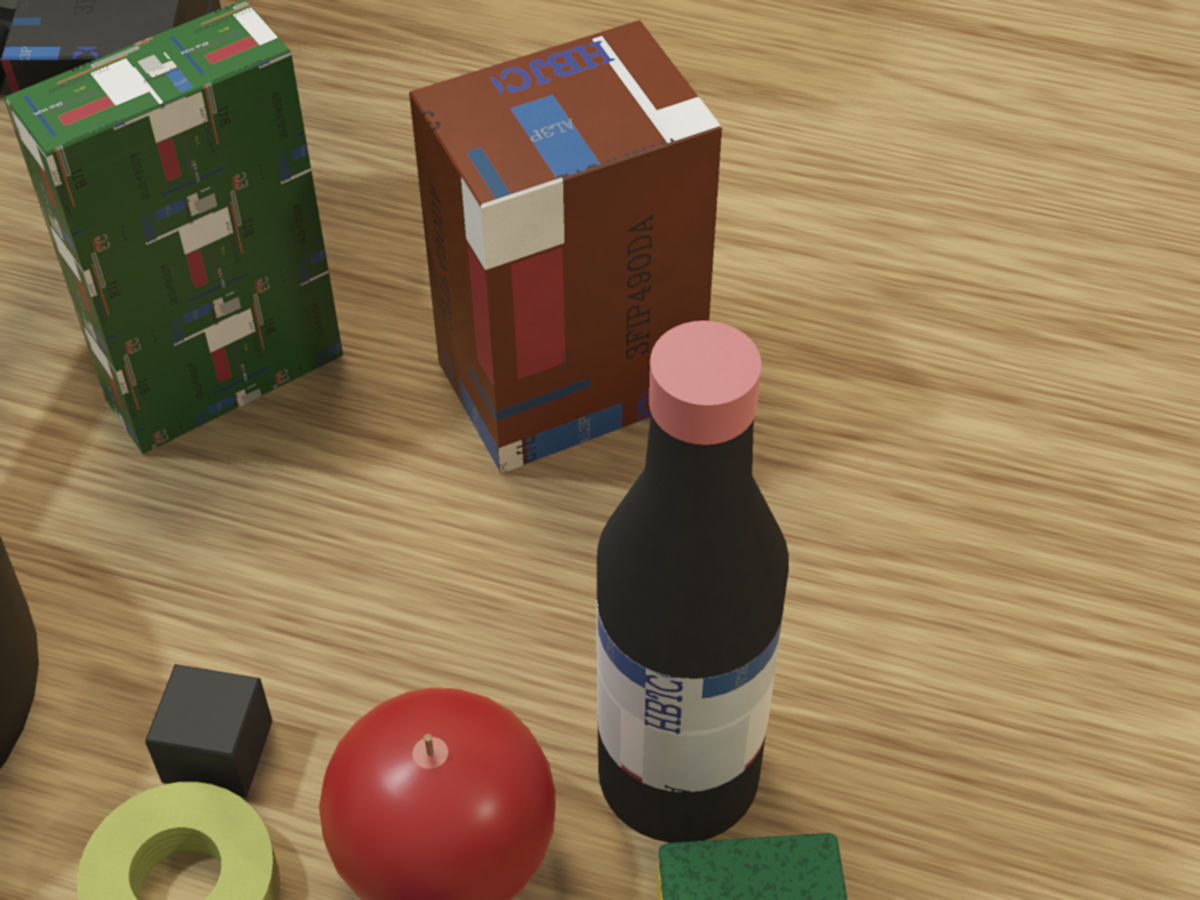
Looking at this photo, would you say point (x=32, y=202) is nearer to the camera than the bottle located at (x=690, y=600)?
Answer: no
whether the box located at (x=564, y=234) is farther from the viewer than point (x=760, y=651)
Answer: yes
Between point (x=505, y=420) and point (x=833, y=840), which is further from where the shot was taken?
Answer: point (x=505, y=420)
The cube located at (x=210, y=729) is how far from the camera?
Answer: 65 cm
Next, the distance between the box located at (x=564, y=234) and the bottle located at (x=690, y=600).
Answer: 18 cm
